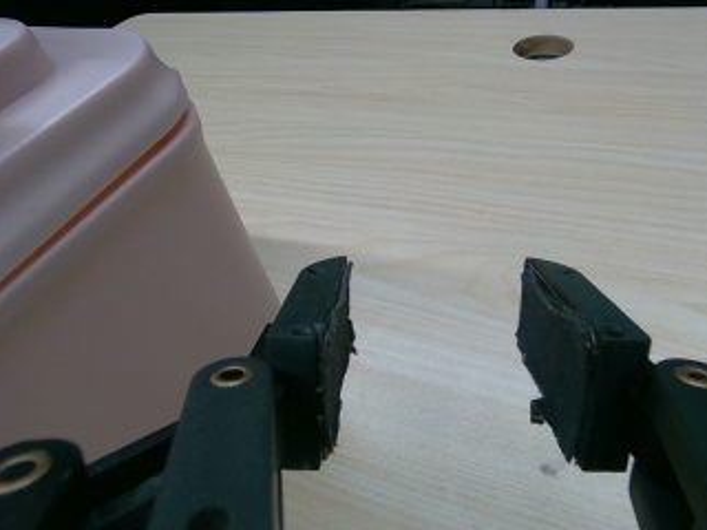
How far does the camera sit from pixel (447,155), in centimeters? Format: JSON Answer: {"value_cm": 31}
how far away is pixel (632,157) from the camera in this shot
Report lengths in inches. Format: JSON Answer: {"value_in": 11}
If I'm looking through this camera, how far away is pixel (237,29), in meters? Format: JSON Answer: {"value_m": 0.55}
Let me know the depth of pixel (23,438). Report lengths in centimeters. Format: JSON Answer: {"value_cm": 11}
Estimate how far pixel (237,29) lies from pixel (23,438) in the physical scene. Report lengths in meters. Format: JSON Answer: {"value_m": 0.54}
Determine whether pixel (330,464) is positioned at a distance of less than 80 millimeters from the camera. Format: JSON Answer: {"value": false}
